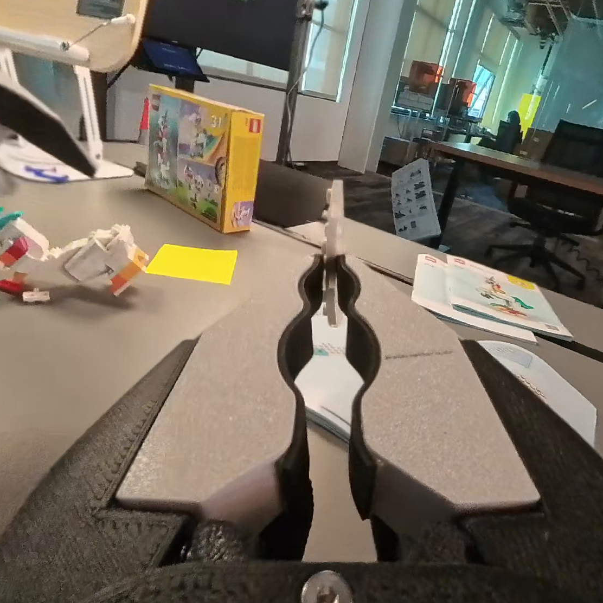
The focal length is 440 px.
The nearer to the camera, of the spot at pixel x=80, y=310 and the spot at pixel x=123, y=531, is the spot at pixel x=123, y=531.
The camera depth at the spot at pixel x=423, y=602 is 0.049 m.
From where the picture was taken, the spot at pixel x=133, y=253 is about 0.361 m away.
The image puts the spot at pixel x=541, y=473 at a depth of 0.066 m.
